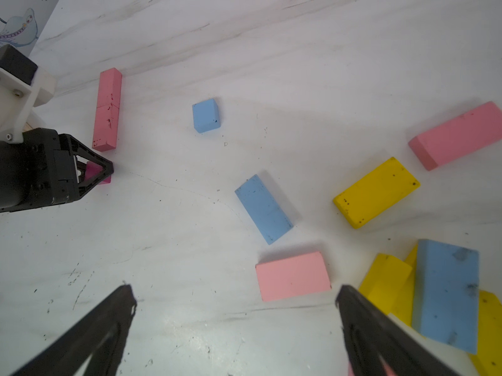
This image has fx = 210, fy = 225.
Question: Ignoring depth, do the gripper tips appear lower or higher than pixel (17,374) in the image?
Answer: Higher.

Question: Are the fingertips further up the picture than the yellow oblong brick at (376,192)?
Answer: No.

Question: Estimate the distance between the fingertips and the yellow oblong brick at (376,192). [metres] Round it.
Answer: Approximately 0.15 metres.

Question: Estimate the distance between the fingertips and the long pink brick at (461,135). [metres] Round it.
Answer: Approximately 0.22 metres.

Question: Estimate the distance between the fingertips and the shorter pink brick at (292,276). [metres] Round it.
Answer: Approximately 0.11 metres.

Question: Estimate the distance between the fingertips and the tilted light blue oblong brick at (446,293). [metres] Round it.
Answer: Approximately 0.15 metres.

